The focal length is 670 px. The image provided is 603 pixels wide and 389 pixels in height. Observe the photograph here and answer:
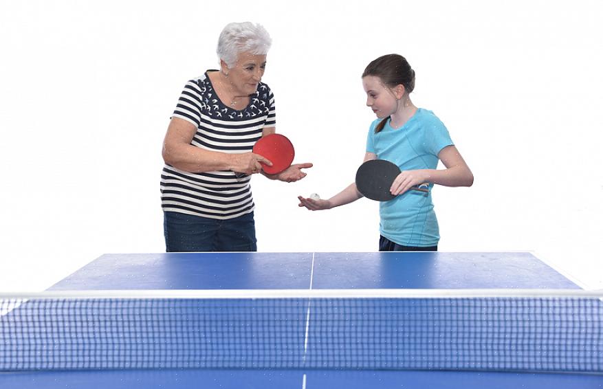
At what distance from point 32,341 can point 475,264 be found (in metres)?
1.88

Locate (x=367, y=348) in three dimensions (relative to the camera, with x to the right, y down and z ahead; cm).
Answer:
(21, 48, 210)

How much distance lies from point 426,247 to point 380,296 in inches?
45.9

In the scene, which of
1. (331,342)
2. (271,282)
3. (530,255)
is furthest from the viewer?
(530,255)

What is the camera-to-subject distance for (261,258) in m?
3.19

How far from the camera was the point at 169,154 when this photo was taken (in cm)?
307

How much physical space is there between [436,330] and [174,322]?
0.88 metres

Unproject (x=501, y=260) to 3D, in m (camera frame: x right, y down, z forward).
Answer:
(0.93, 0.31, 3.11)

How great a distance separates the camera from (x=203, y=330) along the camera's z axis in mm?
2191

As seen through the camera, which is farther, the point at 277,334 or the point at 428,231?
the point at 428,231

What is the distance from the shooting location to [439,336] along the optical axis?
7.03ft

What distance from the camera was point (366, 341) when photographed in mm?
2139

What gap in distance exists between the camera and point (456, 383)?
1.91m

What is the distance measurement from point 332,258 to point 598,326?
4.26 feet

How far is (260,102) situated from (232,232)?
667 millimetres

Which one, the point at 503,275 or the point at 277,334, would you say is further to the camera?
the point at 503,275

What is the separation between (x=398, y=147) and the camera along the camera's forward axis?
10.6ft

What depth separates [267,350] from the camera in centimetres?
206

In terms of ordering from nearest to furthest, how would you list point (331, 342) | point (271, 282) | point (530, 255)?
point (331, 342)
point (271, 282)
point (530, 255)

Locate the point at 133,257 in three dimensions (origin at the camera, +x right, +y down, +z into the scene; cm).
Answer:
(-83, 31, 329)

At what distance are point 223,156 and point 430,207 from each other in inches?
39.5

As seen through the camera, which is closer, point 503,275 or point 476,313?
point 476,313

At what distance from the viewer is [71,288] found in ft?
9.08
